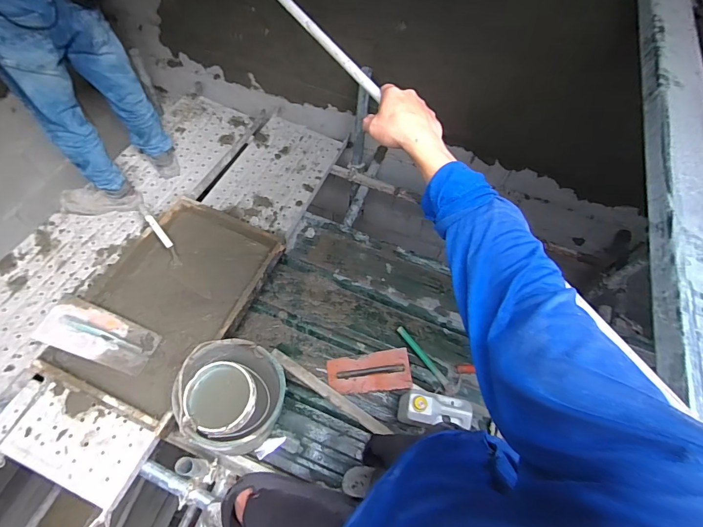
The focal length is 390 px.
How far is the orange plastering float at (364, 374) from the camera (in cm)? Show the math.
Endpoints: (327, 377), (410, 367)
True span ≈ 32.3 cm
Apparent span = √((410 − 327)² + (377 − 367)²) = 84 px
Depth = focal length × true span / apparent span = 390 × 32.3 / 84 = 150.0 cm
